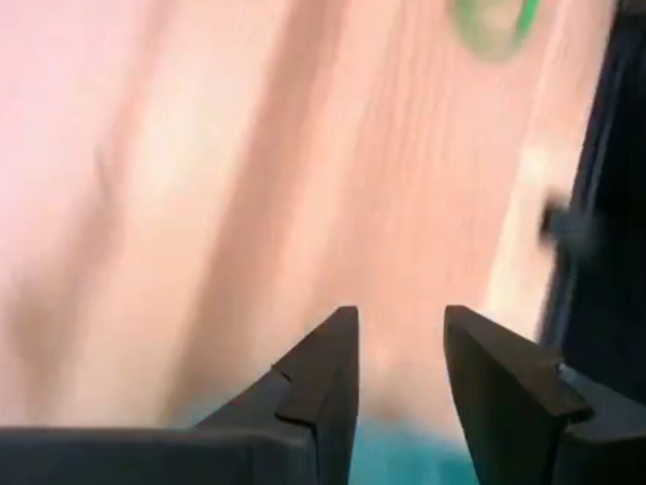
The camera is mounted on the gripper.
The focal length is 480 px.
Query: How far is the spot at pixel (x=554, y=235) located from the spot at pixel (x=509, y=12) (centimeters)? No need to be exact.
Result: 12 centimeters
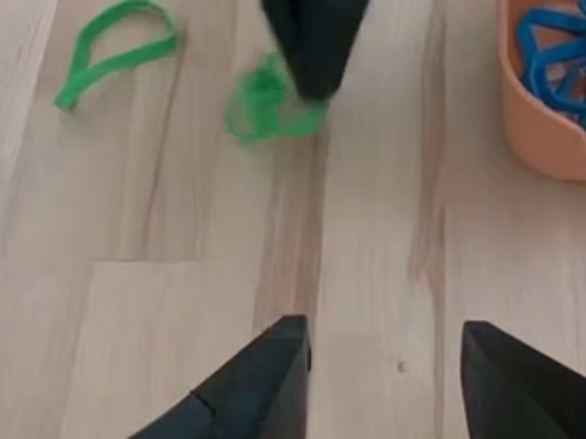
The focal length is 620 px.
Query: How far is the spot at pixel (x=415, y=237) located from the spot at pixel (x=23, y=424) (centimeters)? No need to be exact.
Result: 16 centimeters
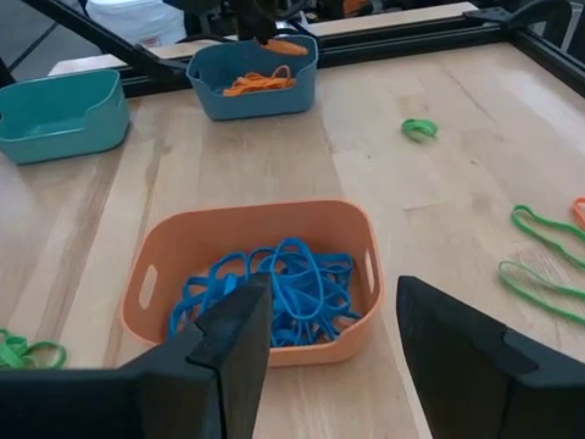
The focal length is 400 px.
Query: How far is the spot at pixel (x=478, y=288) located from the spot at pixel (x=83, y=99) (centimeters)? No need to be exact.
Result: 50 centimeters
